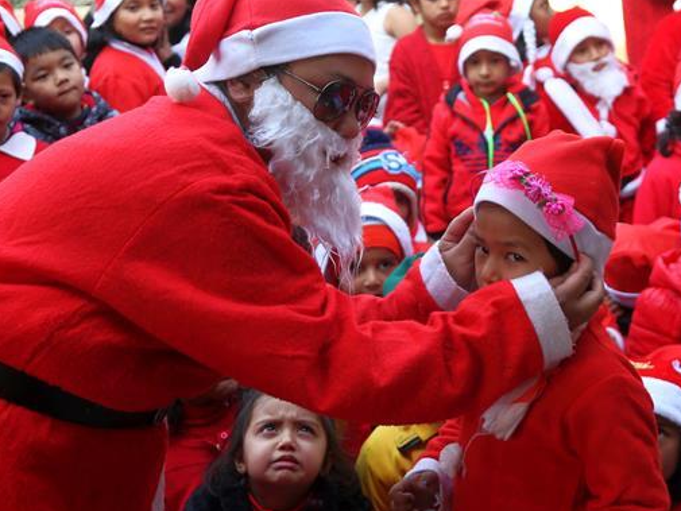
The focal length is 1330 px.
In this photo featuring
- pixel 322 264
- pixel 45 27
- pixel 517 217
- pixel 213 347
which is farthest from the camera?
pixel 45 27

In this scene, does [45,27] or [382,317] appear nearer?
[382,317]

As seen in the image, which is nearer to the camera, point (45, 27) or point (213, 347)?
point (213, 347)

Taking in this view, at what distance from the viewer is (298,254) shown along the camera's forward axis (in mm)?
2332

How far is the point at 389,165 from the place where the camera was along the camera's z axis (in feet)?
19.1

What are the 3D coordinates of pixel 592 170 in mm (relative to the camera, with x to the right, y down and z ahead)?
(528, -178, 2760)

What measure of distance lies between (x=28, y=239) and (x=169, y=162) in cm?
28

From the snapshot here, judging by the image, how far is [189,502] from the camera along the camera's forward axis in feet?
12.1

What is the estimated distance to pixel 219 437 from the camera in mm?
4135

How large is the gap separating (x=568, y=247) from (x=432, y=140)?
12.4ft

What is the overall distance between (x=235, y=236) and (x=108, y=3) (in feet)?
14.5

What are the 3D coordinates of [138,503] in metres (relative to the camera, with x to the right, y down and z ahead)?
(-0.38, 0.47, 2.56)

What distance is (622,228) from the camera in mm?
5401

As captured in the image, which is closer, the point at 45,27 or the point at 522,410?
the point at 522,410

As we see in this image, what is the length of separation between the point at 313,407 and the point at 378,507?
1.56 metres

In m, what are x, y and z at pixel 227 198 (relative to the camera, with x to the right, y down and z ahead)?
(-0.19, -0.10, 2.29)

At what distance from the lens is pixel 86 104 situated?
570 cm

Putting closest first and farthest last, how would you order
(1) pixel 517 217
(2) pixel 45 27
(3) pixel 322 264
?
(1) pixel 517 217
(3) pixel 322 264
(2) pixel 45 27

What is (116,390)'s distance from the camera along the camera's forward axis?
2.35 meters

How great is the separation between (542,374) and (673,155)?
350 centimetres

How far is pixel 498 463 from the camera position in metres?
2.79

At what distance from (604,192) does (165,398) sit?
1.01 meters

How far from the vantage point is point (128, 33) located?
644 cm
